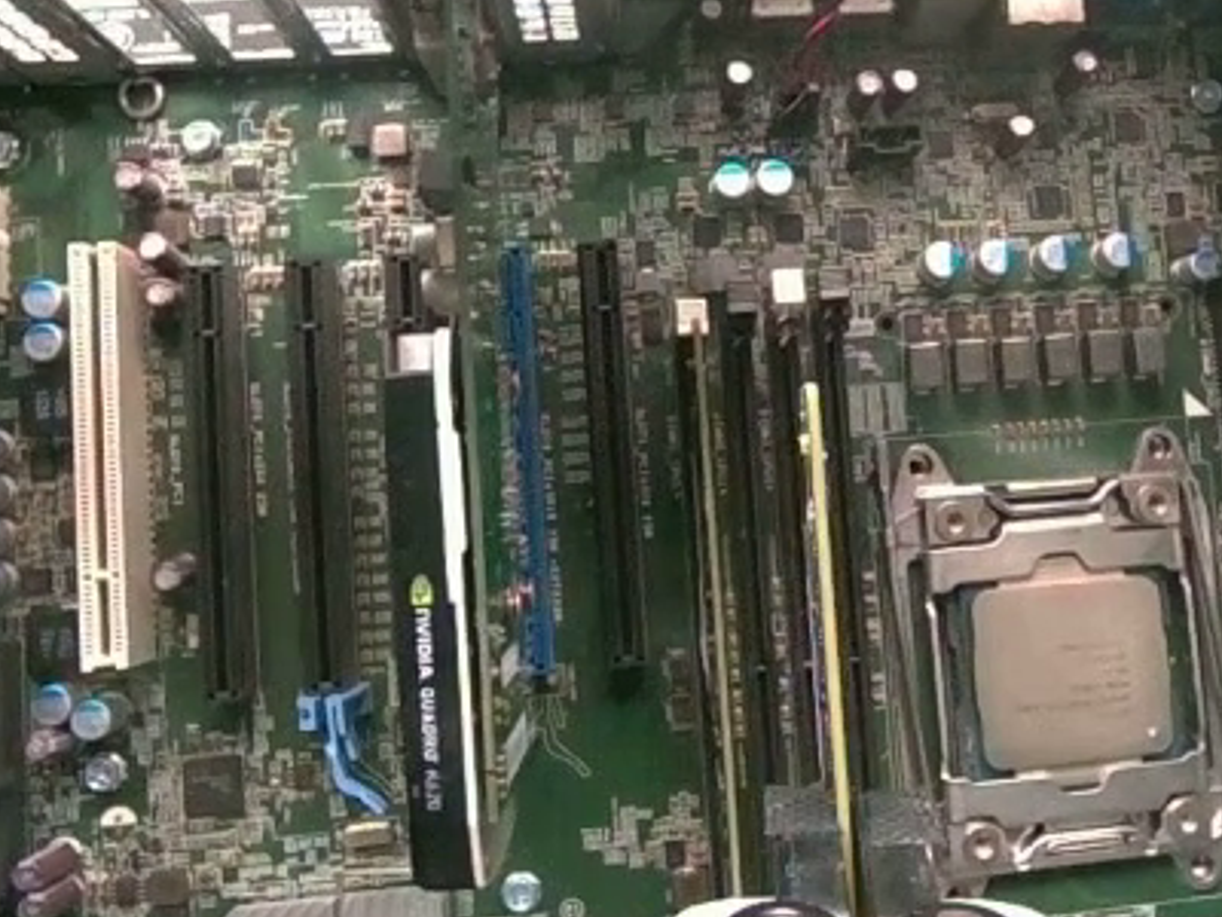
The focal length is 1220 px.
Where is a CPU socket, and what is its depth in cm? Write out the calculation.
Pixel: (1064, 655)
Edges: (1058, 480), (1078, 864)
Size in pixels = √((1078 - 1058)² + (864 - 480)²) = 385 px
Physical size ≈ 8.4 cm
Distance from the camera = focal length · physical size / size in pixels = 1220 · 8.4 / 385 = 26.6 cm
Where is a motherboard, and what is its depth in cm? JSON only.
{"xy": [670, 478], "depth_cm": 26.5}
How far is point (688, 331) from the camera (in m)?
0.250
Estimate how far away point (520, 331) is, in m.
0.259
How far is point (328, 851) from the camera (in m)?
0.251
